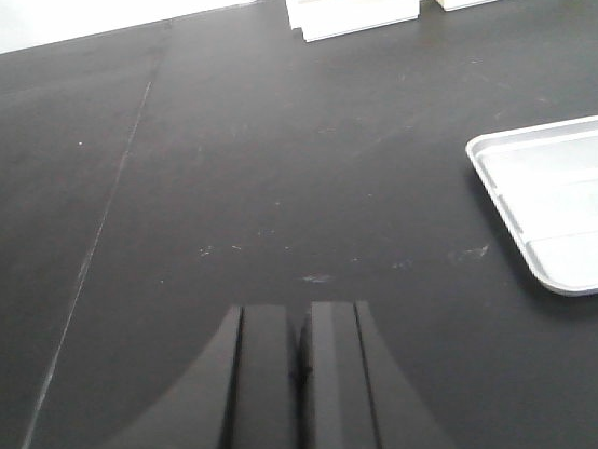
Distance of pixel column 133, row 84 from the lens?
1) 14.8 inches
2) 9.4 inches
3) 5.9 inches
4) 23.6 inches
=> 4
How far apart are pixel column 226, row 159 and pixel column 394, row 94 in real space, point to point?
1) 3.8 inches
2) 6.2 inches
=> 2
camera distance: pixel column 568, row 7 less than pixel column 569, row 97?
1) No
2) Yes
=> 1
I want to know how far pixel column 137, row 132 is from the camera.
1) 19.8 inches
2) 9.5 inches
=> 1
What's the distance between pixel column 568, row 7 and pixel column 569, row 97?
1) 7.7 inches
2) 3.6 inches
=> 1
